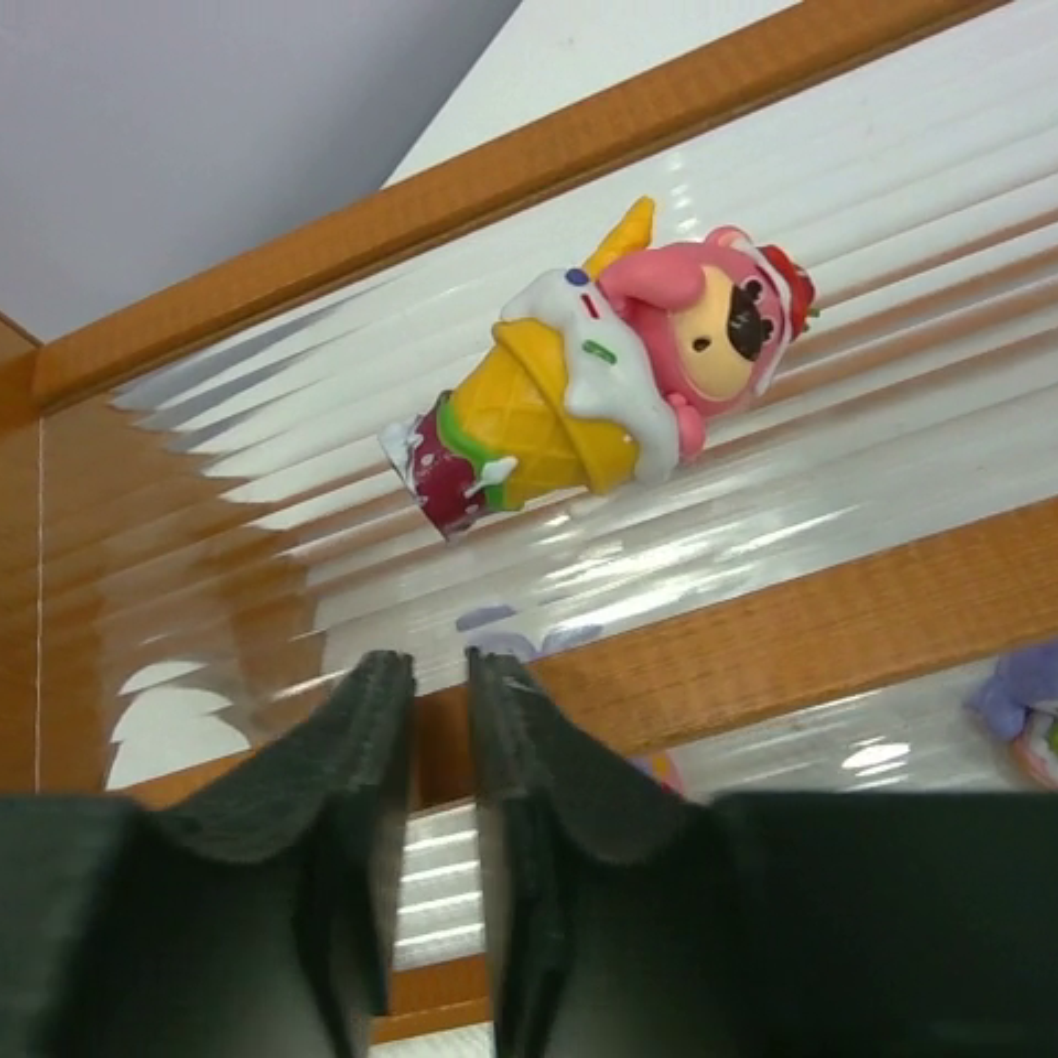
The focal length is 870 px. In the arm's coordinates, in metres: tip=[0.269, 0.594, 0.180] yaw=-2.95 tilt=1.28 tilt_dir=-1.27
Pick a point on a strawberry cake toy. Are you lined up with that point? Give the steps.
Strawberry cake toy: pixel (622, 351)
Where the gripper would land, going straight down: (454, 654)
Offset right in the picture ≈ 0.038 m
Offset up in the picture ≈ 0.039 m
Picture right, in the arm's axes = (cos(yaw), sin(yaw)) = (cos(-2.95), sin(-2.95)) = (-0.982, -0.190)
Picture up, in the arm's axes = (-sin(yaw), cos(yaw)) = (0.190, -0.982)
Move = offset right × picture right + offset up × picture up = 0.038 × (-0.982, -0.190) + 0.039 × (0.190, -0.982) = (-0.030, -0.046) m
New position = tip + move = (0.269, 0.594) + (-0.030, -0.046) = (0.239, 0.548) m
Length of the move = √((-0.030)² + (-0.046)²) = 0.055 m
Lined up (within 0.02 m)? 0.055 ≥ 0.02, so no
